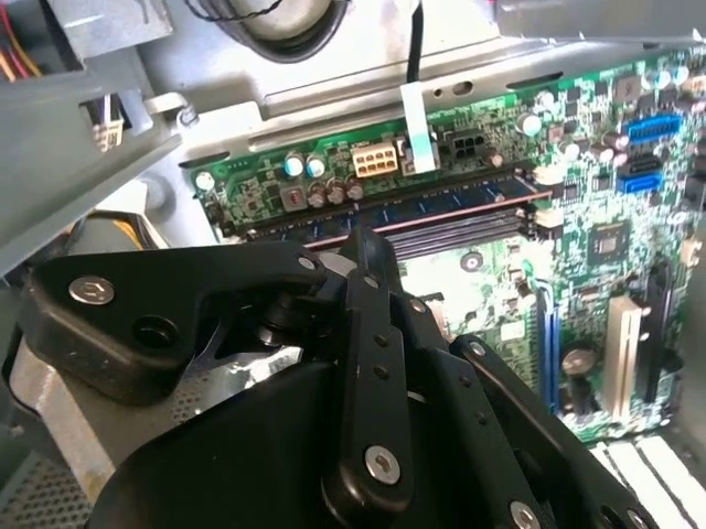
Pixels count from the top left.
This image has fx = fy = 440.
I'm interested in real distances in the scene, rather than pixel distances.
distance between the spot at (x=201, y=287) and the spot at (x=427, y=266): 162 mm
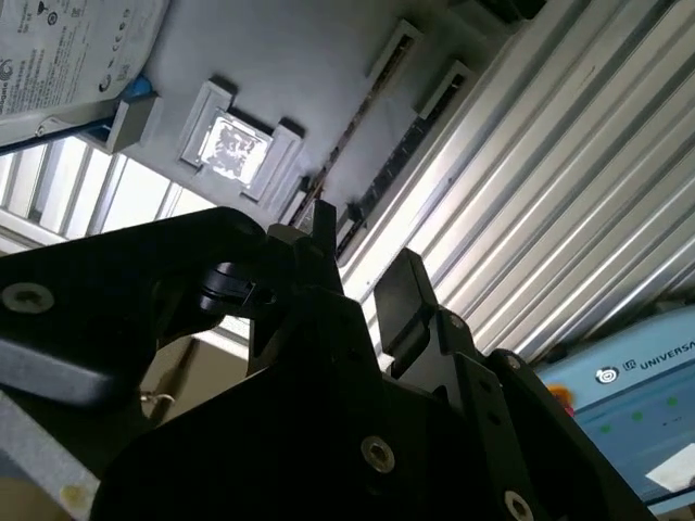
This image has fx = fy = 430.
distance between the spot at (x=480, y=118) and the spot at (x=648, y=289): 198 mm
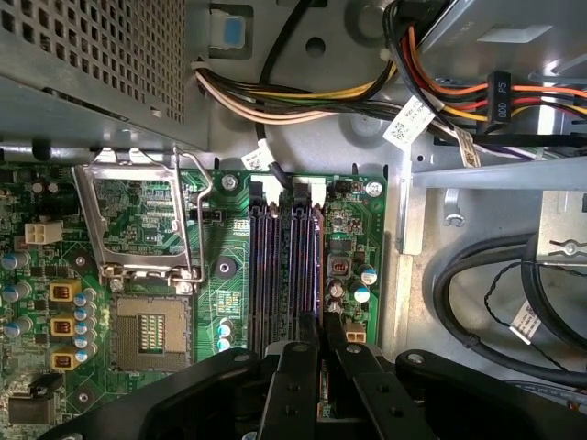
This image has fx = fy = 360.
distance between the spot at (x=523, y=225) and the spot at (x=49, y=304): 256 mm
